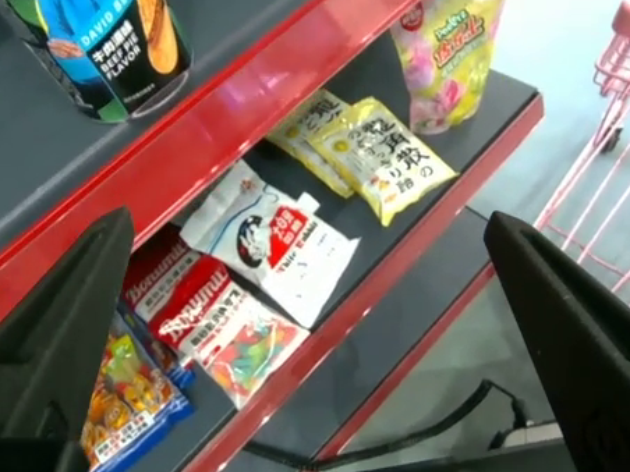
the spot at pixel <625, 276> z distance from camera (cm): 105
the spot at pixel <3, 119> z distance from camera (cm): 23
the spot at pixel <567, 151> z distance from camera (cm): 118
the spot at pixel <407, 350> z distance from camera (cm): 92
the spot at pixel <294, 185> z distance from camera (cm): 67
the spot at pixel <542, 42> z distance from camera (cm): 133
